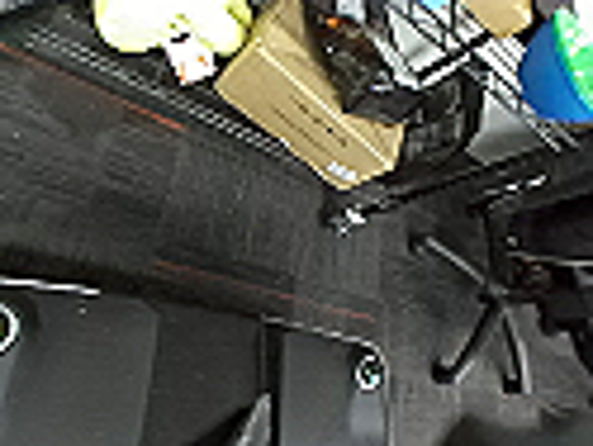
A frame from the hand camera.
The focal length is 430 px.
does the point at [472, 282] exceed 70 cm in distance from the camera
Yes.
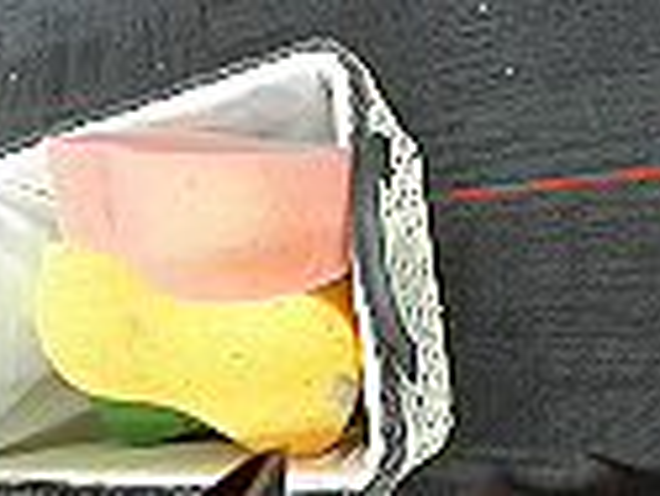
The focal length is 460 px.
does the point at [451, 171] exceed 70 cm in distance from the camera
No.
